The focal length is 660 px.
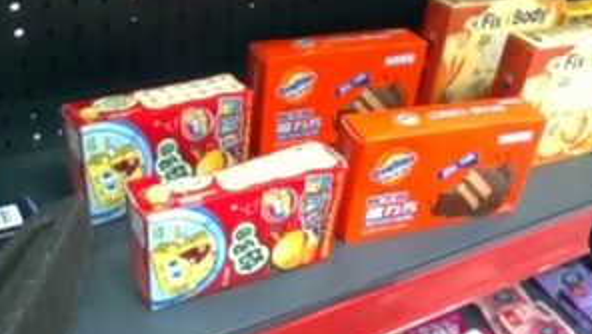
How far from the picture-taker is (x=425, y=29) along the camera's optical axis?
697 millimetres

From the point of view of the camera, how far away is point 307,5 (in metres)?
0.71

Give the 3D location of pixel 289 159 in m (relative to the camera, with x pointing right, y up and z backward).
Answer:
(-0.005, 0.005, -0.469)

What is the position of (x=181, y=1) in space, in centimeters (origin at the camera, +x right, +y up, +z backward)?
(-10.8, 15.5, -63.6)

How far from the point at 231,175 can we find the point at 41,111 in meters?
0.26

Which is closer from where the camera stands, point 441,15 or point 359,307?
point 359,307

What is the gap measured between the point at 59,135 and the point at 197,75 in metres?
0.15

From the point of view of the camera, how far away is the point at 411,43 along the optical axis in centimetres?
65.8

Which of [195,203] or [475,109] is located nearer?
[195,203]

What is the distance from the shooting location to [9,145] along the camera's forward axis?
614mm

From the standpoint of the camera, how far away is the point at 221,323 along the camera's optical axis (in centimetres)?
45.4

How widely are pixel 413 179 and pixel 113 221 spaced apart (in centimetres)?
24.9

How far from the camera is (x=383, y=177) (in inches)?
20.35

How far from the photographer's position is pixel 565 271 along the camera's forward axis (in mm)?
1136

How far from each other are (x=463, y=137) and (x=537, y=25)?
267mm

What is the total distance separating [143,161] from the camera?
53.4 cm

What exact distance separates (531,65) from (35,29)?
0.44m

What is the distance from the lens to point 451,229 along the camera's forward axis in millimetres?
570

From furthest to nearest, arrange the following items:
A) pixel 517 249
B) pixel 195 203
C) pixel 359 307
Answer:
pixel 517 249 > pixel 359 307 > pixel 195 203

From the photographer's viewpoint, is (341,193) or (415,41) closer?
(341,193)

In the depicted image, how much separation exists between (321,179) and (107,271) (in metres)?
0.18

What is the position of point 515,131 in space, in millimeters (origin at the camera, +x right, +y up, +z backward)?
(181, 29, -543)

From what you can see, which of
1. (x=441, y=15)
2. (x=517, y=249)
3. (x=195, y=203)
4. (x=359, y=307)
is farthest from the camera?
(x=441, y=15)
